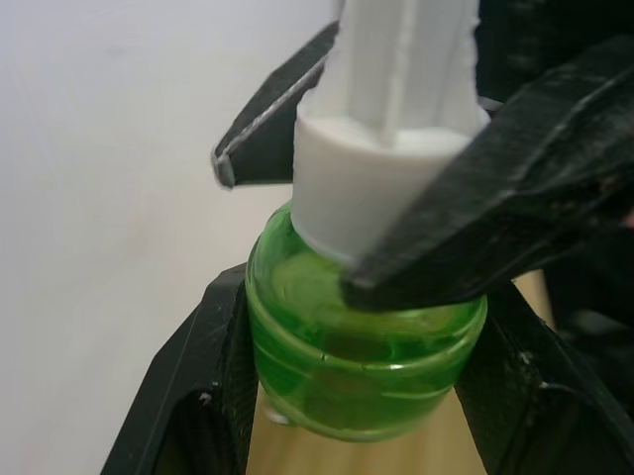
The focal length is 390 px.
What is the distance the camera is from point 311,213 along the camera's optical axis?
0.057 metres

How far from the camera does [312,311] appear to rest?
2.37 inches

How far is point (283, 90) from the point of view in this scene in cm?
6.3

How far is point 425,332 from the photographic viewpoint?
0.198 ft

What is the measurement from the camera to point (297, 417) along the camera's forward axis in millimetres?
71

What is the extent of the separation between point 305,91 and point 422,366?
0.048 m

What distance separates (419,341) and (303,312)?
1.9 cm

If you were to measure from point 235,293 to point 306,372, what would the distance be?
19 mm

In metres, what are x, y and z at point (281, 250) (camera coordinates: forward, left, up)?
(0.063, 0.005, -0.003)

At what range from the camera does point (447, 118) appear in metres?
0.055

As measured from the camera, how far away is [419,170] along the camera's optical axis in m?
0.053

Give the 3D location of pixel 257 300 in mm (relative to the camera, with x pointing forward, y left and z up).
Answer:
(65, 10, -11)

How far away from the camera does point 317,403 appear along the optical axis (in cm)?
6.6

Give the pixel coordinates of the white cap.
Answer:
(395, 118)
